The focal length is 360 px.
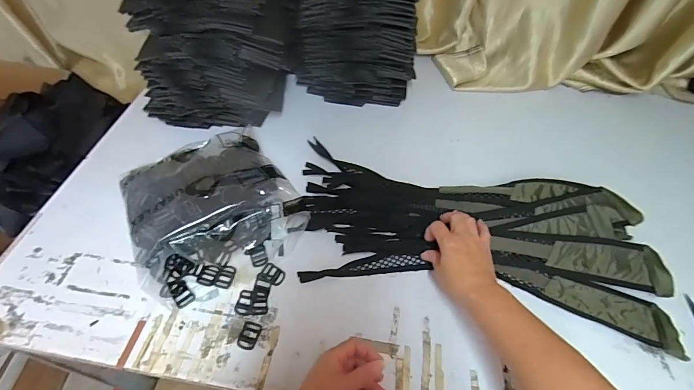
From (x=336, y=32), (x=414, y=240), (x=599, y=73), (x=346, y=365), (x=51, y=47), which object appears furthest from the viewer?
(x=51, y=47)

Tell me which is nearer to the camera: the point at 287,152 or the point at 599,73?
the point at 287,152

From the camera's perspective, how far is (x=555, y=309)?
53.2 centimetres

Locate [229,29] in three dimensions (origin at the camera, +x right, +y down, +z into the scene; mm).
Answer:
(-202, -284, 616)

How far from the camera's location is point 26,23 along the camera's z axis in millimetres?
1068

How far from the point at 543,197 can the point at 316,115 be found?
1.550 feet

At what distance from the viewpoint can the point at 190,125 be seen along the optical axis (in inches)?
29.50

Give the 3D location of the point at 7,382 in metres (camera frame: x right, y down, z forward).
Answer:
(-0.839, 0.464, 0.886)

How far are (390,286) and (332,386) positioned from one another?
0.585ft

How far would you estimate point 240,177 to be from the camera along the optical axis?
0.590 metres

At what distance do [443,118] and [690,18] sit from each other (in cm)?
50.9

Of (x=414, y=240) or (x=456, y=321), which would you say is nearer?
(x=456, y=321)

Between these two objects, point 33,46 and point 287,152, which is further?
point 33,46

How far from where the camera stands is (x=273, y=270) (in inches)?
21.93

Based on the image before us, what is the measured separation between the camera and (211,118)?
2.387ft

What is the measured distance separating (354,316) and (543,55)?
0.714 m

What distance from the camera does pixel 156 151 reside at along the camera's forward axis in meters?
0.697

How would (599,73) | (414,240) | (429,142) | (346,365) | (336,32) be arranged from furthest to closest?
(599,73) → (429,142) → (336,32) → (414,240) → (346,365)

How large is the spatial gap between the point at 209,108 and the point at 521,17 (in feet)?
2.303

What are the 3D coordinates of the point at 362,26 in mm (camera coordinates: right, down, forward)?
(28, -314, 667)

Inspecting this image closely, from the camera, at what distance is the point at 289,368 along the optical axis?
0.478m

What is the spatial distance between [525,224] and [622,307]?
172mm

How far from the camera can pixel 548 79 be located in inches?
32.85
